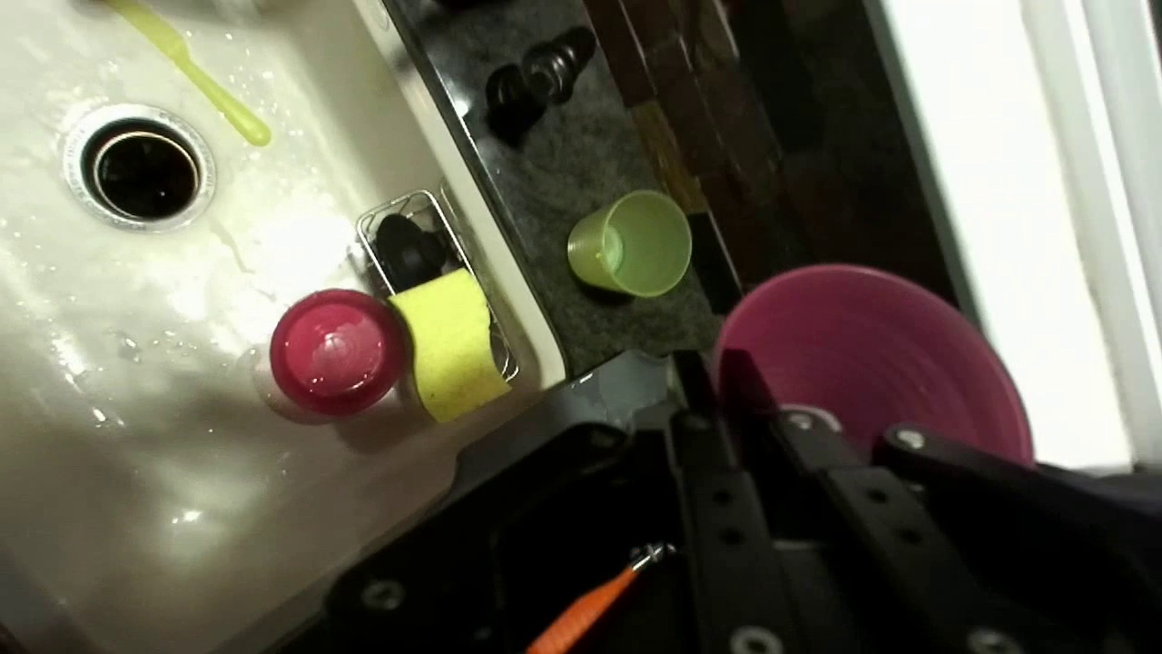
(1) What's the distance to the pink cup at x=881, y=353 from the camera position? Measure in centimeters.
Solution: 17.9 cm.
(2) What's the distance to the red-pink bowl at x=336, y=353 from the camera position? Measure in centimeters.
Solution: 65.5 cm.
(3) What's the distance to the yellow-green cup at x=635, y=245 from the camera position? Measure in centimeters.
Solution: 52.3 cm.
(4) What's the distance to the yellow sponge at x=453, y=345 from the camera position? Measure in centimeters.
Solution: 55.9 cm.
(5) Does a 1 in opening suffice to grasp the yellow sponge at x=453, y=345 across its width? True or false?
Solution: False.
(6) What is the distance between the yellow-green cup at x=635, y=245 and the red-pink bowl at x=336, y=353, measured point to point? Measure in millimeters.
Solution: 326 mm.
